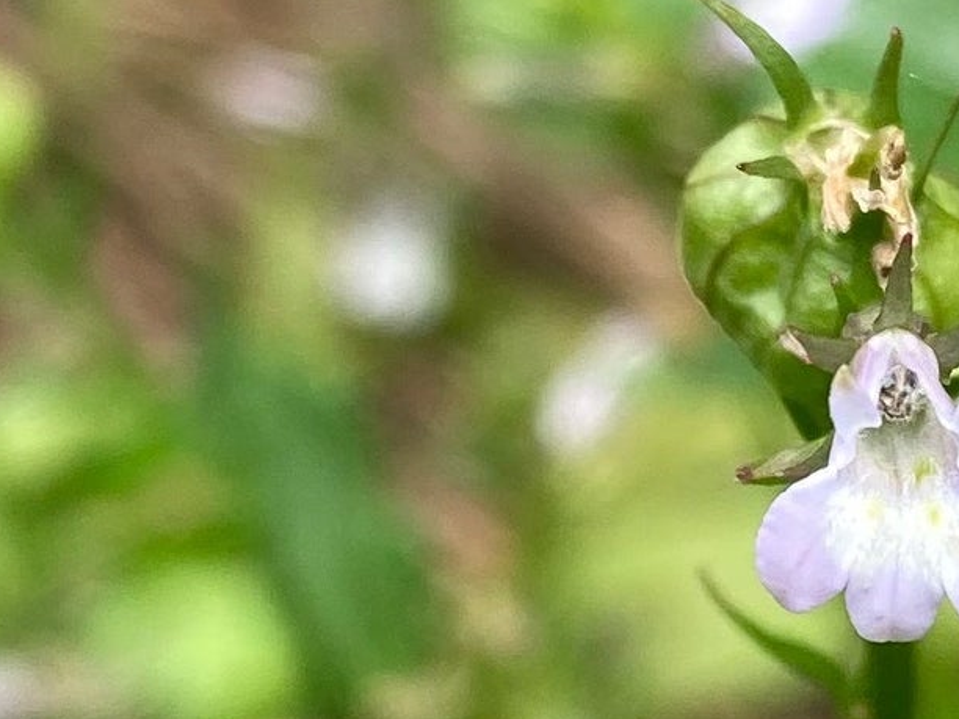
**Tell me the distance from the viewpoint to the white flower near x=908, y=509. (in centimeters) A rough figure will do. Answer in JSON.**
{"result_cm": 10}

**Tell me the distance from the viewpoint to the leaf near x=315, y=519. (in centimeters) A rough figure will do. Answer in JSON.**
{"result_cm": 17}

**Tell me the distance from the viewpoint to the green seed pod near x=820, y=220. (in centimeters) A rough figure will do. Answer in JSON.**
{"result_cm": 10}

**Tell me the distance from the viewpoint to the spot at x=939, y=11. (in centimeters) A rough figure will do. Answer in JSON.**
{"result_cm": 14}

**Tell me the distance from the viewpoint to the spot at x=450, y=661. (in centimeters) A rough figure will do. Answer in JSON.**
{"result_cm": 17}

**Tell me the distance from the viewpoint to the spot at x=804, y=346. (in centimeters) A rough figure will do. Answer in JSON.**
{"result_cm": 10}

